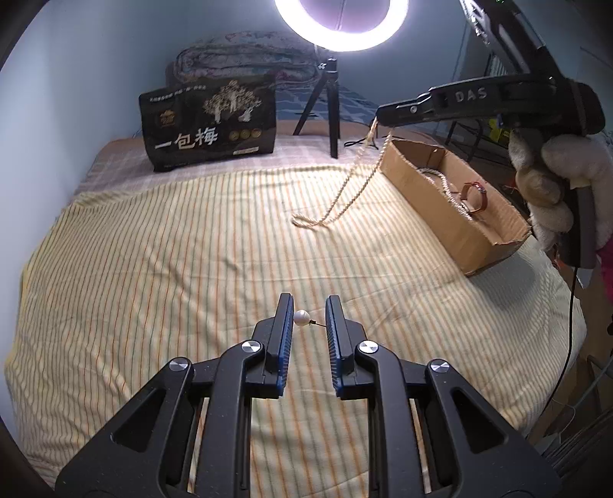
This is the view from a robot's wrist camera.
Compared with the spot at pixel (291, 146), is the glossy black snack bag farther from the camera? Reply YES or NO.
=> NO
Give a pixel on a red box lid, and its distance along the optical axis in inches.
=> I don't see a red box lid.
Find an open cardboard box and give the pixel.
=> (451, 230)
Find the single pearl earring and give the pixel.
=> (301, 317)
Judging from the image, how far is the spot at pixel (276, 376) from the striped bedspread at (191, 267)? Reply in plain English.
=> That's roughly 7.7 inches.
Say the depth of the spot at pixel (383, 84). Reply in plain English.
=> Roughly 60.5 inches.
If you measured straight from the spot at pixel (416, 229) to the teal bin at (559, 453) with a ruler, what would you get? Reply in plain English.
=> I don't see any teal bin in this image.
